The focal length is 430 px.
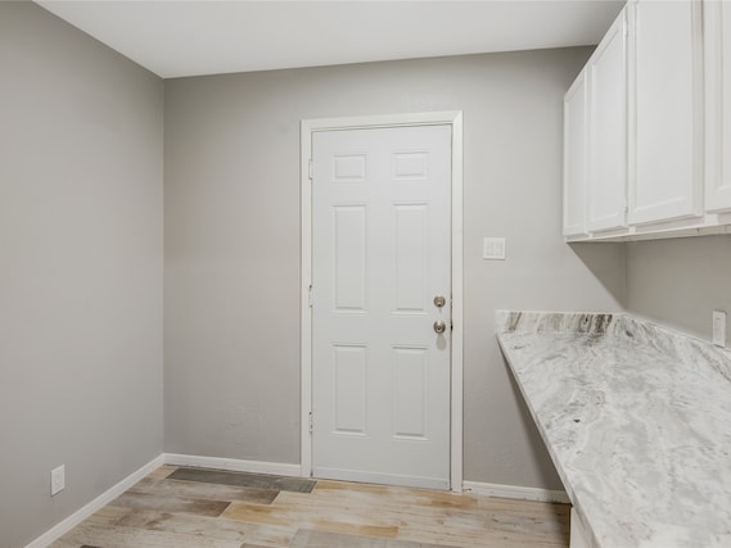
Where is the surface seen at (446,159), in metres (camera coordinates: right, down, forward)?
(0.47, -0.66, 2.49)

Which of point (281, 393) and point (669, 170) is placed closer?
point (669, 170)

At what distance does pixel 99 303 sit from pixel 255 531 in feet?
4.69

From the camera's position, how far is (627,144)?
147 cm

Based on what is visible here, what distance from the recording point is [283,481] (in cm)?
262

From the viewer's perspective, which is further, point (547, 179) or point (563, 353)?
point (547, 179)

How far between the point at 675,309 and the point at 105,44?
10.2 feet

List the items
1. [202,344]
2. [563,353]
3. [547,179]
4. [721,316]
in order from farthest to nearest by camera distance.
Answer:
[202,344]
[547,179]
[563,353]
[721,316]

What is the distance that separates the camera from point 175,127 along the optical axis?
2.85 meters

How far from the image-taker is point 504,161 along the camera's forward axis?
2.43 metres

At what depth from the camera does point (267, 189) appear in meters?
2.73

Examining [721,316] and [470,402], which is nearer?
[721,316]

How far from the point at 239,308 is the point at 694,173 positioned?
94.7 inches

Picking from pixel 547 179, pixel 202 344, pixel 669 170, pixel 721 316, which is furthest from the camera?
pixel 202 344

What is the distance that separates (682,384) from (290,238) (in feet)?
6.80

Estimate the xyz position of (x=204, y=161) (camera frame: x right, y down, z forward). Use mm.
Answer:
(-1024, -723, 2811)

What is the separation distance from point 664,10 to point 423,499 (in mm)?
2384

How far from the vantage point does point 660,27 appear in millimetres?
1223

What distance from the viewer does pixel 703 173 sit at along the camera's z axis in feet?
3.44

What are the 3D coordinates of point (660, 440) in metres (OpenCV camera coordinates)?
(0.71, 0.40, 1.02)

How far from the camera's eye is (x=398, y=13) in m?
2.04

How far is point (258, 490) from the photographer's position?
252cm

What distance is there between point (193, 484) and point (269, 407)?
598mm
